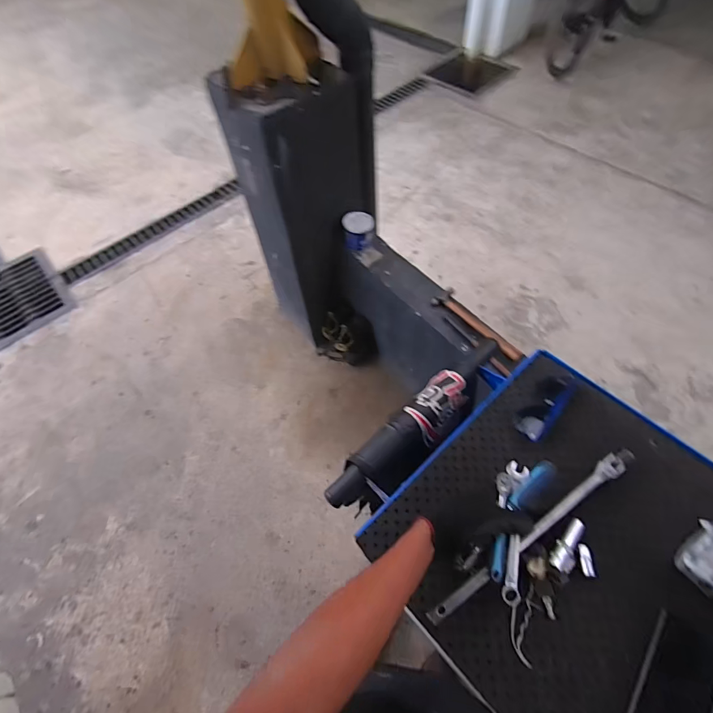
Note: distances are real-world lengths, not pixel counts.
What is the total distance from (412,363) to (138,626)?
1.34 meters

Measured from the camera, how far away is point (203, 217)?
261.2 cm

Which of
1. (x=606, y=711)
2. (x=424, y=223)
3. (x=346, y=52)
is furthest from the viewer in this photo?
(x=424, y=223)

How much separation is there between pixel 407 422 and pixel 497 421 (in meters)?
0.15

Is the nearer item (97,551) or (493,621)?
(493,621)

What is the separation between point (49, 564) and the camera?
1.45m

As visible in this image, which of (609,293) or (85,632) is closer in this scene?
(85,632)

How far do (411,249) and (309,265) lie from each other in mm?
916

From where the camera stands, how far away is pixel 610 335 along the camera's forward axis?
1.81 metres

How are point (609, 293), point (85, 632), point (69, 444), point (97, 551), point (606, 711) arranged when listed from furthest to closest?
1. point (609, 293)
2. point (69, 444)
3. point (97, 551)
4. point (85, 632)
5. point (606, 711)

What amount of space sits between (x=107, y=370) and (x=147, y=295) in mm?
475

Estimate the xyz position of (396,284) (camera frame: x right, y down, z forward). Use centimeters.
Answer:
(14.3, -25.3, 138.0)

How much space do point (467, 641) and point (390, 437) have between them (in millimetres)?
294

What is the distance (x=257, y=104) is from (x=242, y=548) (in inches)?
57.92

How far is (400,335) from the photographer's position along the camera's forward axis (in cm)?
150.9

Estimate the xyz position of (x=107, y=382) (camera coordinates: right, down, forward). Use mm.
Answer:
(-1218, 129, 1915)

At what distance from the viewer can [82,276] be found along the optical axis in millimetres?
2374

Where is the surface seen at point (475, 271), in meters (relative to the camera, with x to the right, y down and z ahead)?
(0.662, -0.476, 2.184)

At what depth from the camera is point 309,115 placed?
1.14 m

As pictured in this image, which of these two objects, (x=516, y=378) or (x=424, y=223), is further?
(x=424, y=223)

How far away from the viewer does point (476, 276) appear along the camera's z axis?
7.092ft

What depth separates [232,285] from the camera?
2200 millimetres

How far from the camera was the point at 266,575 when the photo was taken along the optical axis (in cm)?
140.8
